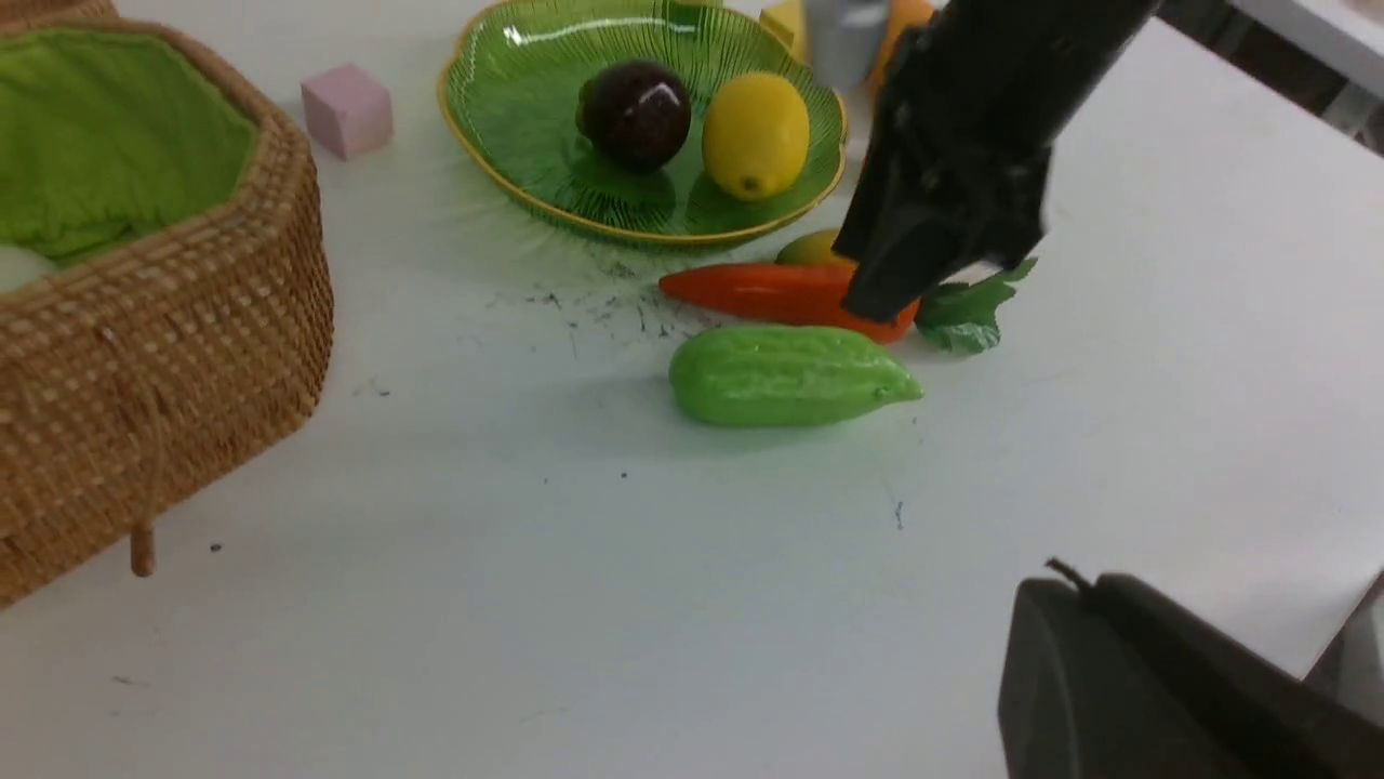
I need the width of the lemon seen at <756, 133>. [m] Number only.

0.061

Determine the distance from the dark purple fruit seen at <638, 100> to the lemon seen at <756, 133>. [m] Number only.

0.070

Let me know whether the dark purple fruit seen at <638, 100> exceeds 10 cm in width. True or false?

False

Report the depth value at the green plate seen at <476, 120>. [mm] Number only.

581

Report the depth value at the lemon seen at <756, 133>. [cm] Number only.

56.0

